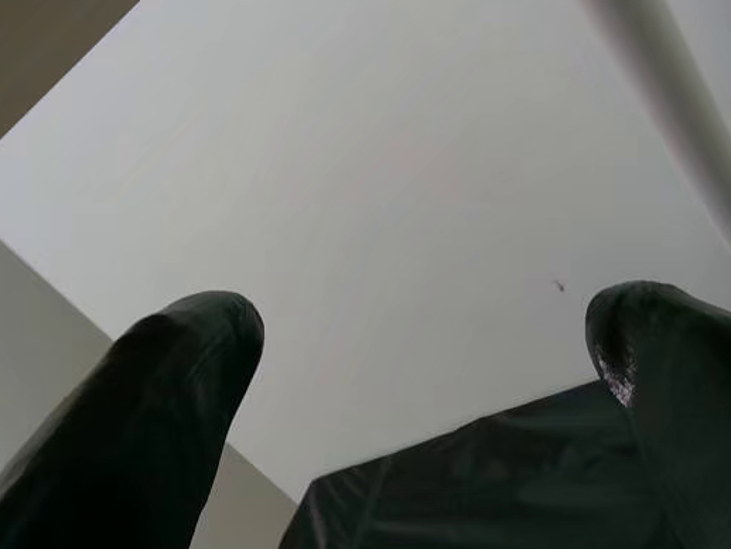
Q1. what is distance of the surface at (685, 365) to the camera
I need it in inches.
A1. 3.0 in.

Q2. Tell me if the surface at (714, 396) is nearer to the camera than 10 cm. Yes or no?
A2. Yes.

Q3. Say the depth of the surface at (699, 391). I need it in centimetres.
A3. 7.3 cm.

